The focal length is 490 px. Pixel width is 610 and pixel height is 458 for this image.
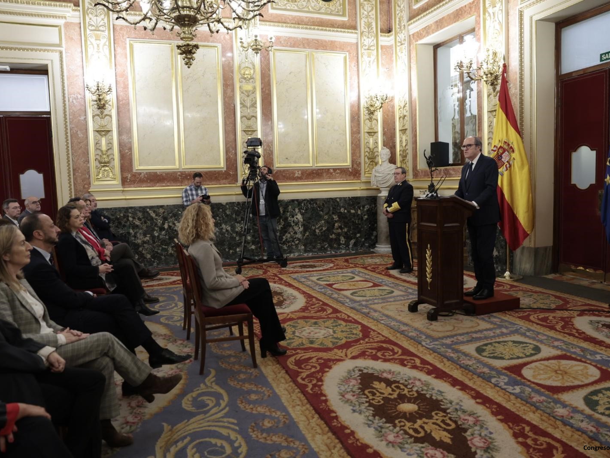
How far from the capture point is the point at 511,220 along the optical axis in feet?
20.2

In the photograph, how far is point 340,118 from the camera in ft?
29.0

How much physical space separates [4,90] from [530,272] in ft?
26.5

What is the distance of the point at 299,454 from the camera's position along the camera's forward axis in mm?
2305

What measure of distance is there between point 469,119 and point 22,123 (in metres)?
6.88

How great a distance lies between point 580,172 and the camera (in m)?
6.11

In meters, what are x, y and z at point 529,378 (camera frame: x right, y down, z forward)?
(1.42, 0.94, 3.09)

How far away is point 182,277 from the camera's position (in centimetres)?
405

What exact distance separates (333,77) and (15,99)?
515 centimetres

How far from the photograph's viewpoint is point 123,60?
300 inches

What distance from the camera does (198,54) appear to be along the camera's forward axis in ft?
26.1

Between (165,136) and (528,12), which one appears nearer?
(528,12)

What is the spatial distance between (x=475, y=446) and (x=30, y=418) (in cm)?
190

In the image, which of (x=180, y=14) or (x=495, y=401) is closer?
(x=495, y=401)

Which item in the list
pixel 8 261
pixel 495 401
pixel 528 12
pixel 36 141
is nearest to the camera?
pixel 8 261

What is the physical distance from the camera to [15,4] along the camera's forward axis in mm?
7009

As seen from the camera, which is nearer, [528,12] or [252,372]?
[252,372]

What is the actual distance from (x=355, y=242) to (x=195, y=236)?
584 cm

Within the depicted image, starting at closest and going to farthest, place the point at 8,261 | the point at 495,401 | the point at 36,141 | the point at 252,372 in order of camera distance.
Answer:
the point at 8,261, the point at 495,401, the point at 252,372, the point at 36,141

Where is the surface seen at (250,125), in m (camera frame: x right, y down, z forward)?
(-0.91, -1.74, 8.24)

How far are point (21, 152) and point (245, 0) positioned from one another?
4808 mm

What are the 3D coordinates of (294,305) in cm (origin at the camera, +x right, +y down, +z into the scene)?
(-11, 80, 517)

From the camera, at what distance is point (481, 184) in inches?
188
